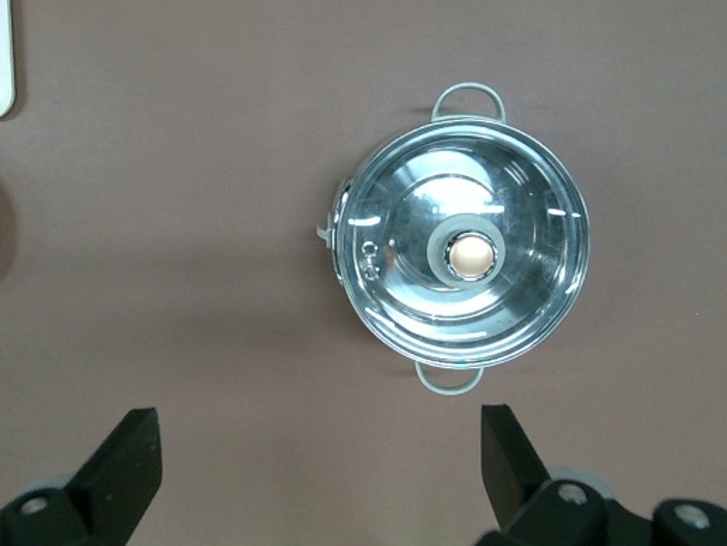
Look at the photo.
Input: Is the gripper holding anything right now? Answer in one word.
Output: No
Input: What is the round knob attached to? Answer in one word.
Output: Lid
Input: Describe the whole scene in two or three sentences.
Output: A round metal pot with a clear lid and loop handles sits on a plain brownish surface, seen from above. Two black gripper fingers reach in from the bottom corners, and part of a white object shows at the top left edge. Soft shadows fall across the left side of the surface.
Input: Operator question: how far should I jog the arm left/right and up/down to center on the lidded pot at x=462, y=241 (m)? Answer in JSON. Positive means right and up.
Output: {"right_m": 0.105, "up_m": 0.002}
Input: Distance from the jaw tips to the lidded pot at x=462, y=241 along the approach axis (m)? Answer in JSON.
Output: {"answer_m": 0.308}
